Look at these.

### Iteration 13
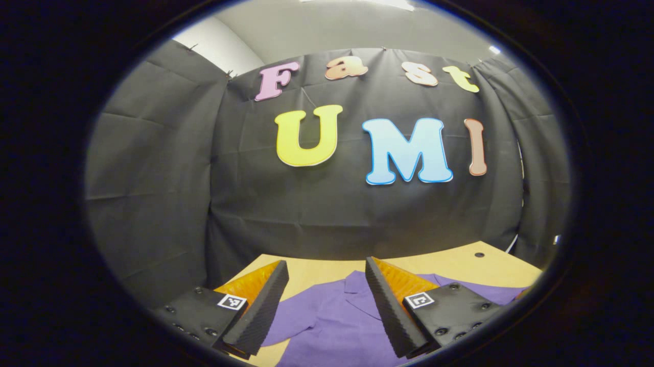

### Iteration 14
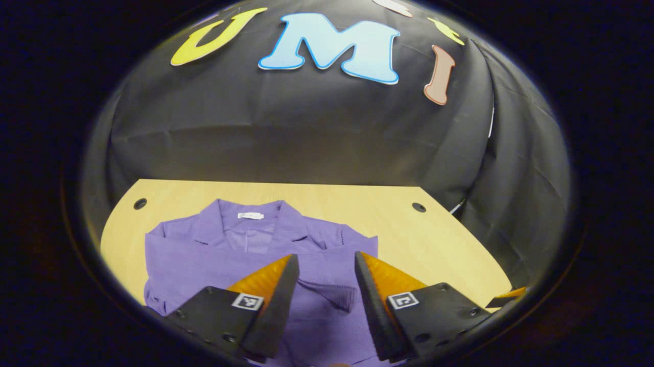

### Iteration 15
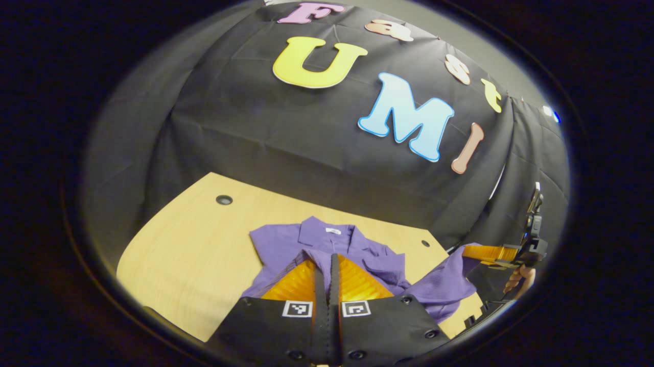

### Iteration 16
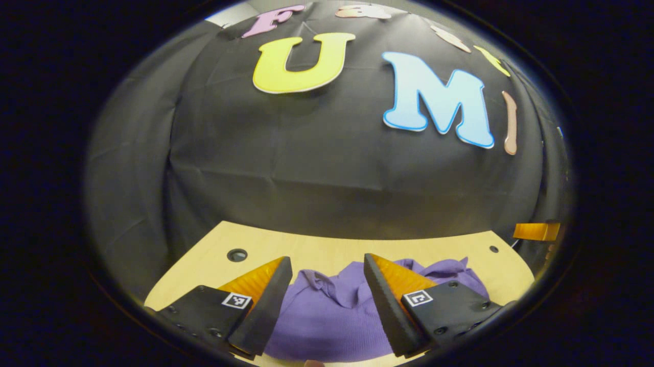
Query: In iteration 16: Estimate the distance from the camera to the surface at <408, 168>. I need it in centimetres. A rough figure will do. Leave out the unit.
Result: 39
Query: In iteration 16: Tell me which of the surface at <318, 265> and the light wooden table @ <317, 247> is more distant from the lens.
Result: light wooden table @ <317, 247>
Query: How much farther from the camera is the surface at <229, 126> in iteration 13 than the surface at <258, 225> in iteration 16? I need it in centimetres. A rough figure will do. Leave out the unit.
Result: 38
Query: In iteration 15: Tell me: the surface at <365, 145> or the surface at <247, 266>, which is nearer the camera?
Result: surface at <247, 266>
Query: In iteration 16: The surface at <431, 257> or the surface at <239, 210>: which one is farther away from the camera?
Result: surface at <239, 210>
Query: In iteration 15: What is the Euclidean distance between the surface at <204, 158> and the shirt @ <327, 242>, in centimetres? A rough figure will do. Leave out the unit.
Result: 69
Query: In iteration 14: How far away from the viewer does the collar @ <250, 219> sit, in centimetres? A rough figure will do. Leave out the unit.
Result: 30
